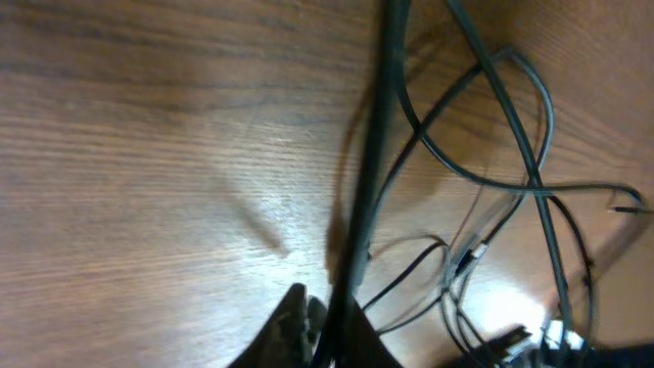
Comparing pixel [549, 79] and pixel [489, 202], the more distant object is pixel [489, 202].
Measured in 3D, the distance from pixel [158, 173] to pixel [417, 73] is 10.4 centimeters.
The distance separating pixel [549, 79] and pixel [555, 203] is roughly 17.2 centimeters.
From the lens, pixel [405, 289] is about 24.3 centimeters away.
Measured in 3D, the distance from pixel [558, 19] to pixel [489, 202] is 12.0 centimeters.
The distance between the camera and pixel [558, 19] comes out to 16.3 centimeters.
The camera depth at pixel [555, 203] is 31.3 centimeters.
